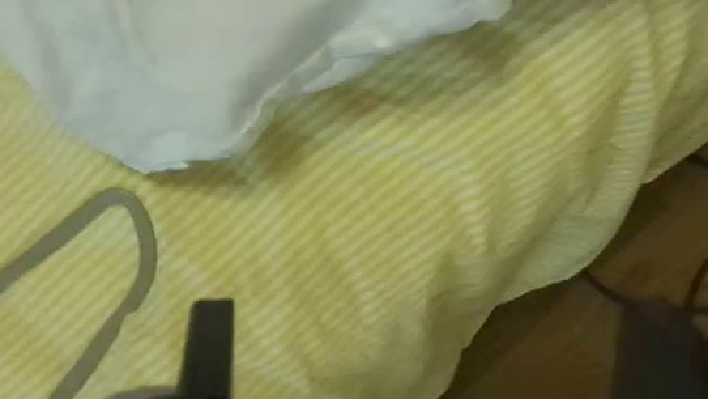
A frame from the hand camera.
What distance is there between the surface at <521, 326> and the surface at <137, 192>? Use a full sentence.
Taking depth into account, the surface at <521, 326> and the surface at <137, 192> are 0.906 m apart.
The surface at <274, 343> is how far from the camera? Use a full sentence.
The distance between the lens and the surface at <274, 343> is 0.568 m.
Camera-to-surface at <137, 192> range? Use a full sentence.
The surface at <137, 192> sits 0.558 m from the camera.
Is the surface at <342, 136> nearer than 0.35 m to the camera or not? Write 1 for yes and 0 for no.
0
